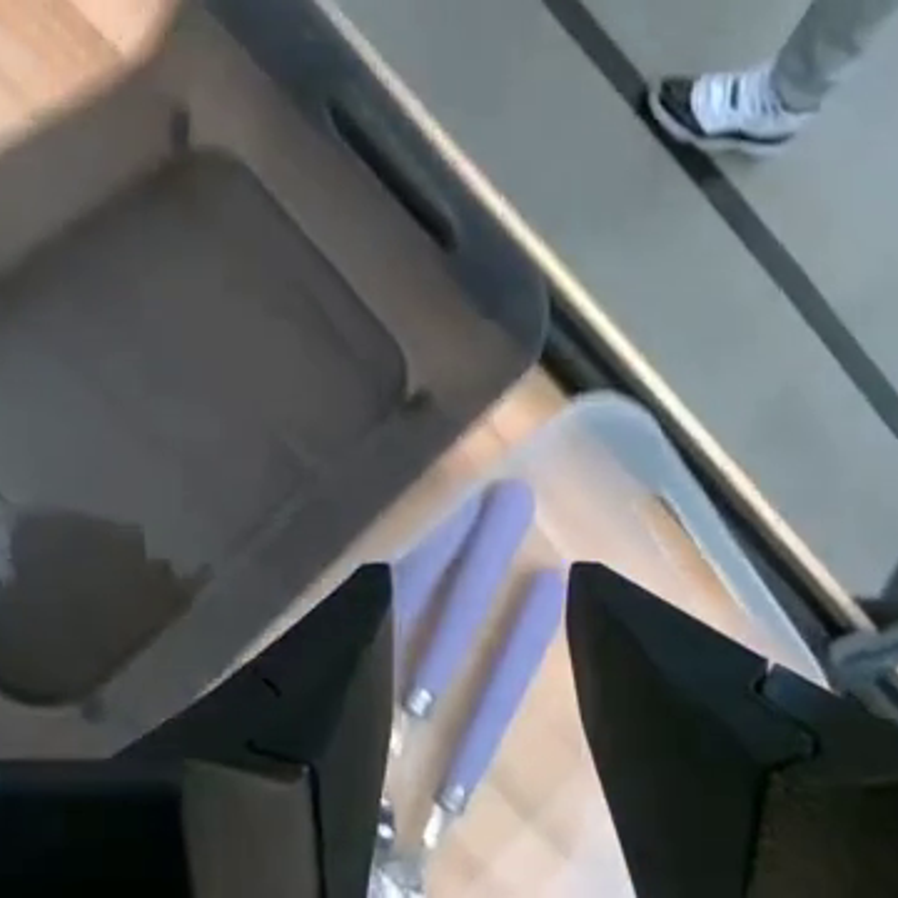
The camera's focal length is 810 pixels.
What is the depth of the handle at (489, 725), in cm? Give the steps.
True size ≈ 9.5 cm
Edge pixels: (451, 812), (559, 571)
Size in pixels = √((559 - 451)² + (812 - 571)²) = 264 px
Depth = focal length × true size / size in pixels = 810 × 9.5 / 264 = 29.1 cm
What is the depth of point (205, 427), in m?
0.27
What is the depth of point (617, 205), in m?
1.42
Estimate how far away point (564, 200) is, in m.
1.38
